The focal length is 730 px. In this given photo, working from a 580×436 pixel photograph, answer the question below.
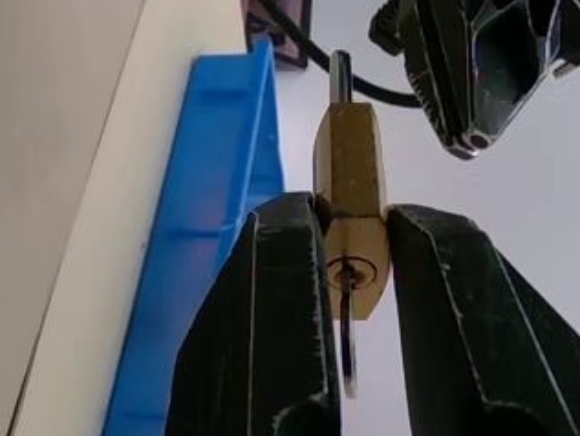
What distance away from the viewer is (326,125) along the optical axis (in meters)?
0.12

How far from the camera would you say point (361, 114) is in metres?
0.12

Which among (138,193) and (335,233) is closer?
(335,233)

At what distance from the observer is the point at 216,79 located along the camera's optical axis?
520 mm

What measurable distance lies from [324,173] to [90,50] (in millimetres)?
260

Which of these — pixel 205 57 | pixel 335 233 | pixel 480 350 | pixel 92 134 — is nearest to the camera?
pixel 480 350

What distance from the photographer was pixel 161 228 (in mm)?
461

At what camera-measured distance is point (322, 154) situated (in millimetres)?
115

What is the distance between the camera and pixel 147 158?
0.45 metres

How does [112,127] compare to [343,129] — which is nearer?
[343,129]

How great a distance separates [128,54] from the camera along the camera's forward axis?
0.40 meters

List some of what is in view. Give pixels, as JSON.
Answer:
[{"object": "thin wire ring", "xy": [348, 365]}]

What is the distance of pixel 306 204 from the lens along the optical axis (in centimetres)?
10.3

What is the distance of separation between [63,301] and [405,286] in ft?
0.88

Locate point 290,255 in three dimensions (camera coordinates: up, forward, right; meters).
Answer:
(-0.004, 0.080, 0.000)

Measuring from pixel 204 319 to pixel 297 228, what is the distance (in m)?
0.02

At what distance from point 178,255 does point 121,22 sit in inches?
5.69

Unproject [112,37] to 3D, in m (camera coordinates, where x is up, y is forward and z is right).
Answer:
(0.093, 0.368, -0.091)
